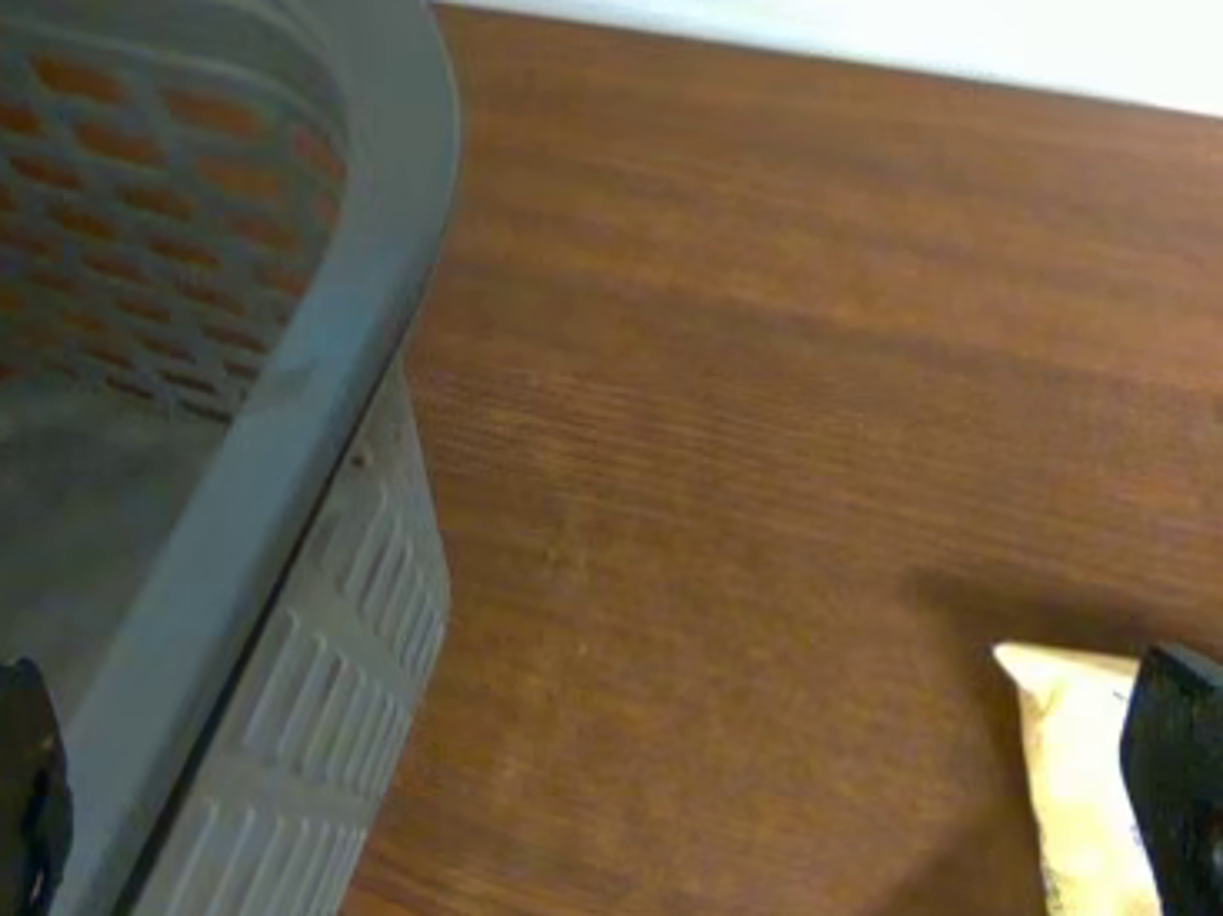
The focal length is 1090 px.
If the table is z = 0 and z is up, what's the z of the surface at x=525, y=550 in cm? It's 0.0 centimetres up.
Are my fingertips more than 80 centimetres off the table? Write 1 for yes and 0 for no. 0
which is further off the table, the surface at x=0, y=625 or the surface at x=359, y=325 It's the surface at x=359, y=325.
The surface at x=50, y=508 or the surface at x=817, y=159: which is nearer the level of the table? The surface at x=817, y=159 is lower.
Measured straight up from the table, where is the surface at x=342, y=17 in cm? It's 28.7 centimetres up.
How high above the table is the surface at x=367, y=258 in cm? It's 28.7 centimetres up.
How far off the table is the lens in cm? It's 42.3 centimetres up.
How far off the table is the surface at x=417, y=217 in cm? Its height is 28.7 centimetres.
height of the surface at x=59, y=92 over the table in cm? Its height is 23.4 centimetres.
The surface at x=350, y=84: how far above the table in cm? Its height is 28.6 centimetres.
